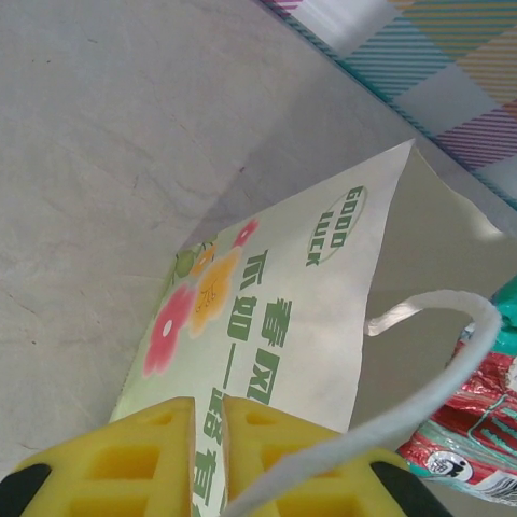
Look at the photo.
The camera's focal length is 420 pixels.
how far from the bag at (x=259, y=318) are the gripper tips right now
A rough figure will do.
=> roughly 9cm
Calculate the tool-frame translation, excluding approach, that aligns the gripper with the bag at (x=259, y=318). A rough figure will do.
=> 2cm right and 3cm down
